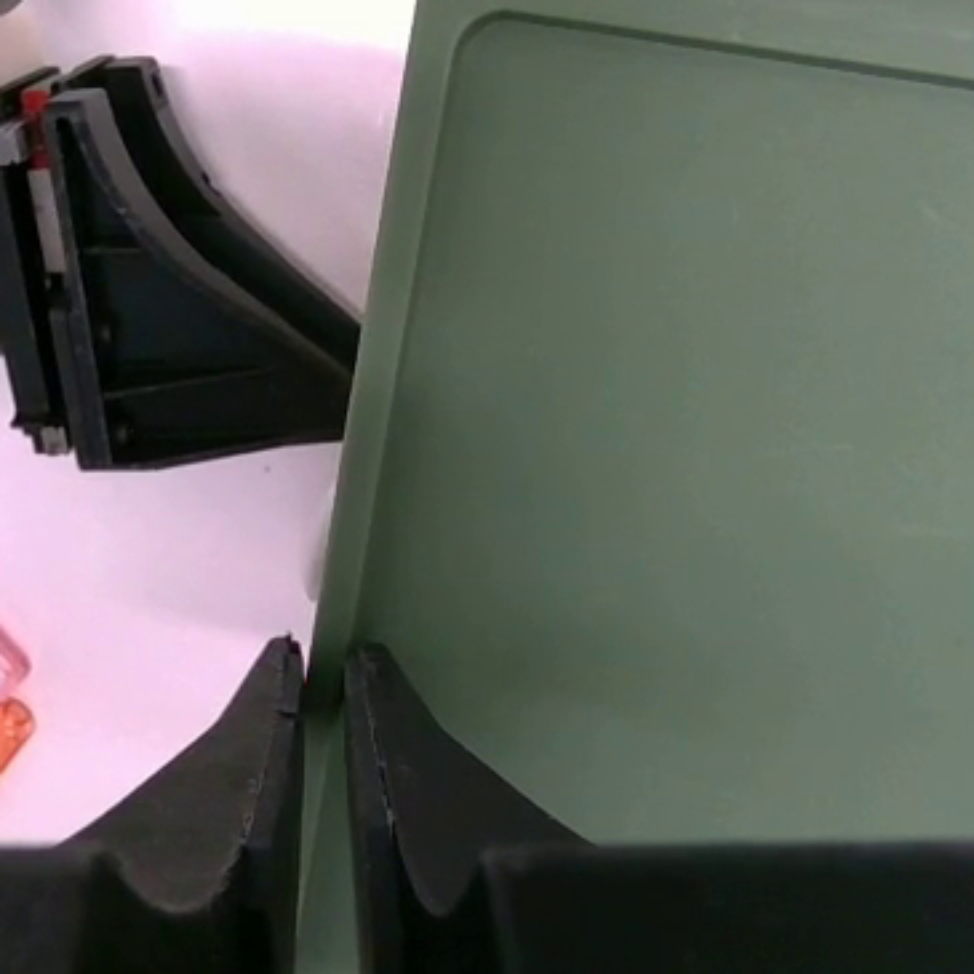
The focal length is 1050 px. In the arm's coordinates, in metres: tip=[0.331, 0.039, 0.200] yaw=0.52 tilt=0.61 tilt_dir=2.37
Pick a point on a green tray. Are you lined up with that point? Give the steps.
Green tray: at (753, 390)
Spot straight below the gripper: (325, 662)
Gap right in the picture ≈ 0.054 m
Gap up in the picture ≈ 0.040 m
Picture right, in the arm's axes = (cos(yaw), sin(yaw)) = (cos(0.52), sin(0.52)) = (0.868, 0.497)
Picture up, in the arm's axes = (-sin(yaw), cos(yaw)) = (-0.497, 0.868)
Move = gap right × picture right + gap up × picture up = 0.054 × (0.868, 0.497) + 0.040 × (-0.497, 0.868) = (0.027, 0.062) m
Goal = tip + move = (0.331, 0.039) + (0.027, 0.062) = (0.358, 0.101) m
Distance to move = √(0.027² + 0.062²) = 0.068 m
Lined up (within 0.02 m)? 0.068 ≥ 0.02, so no
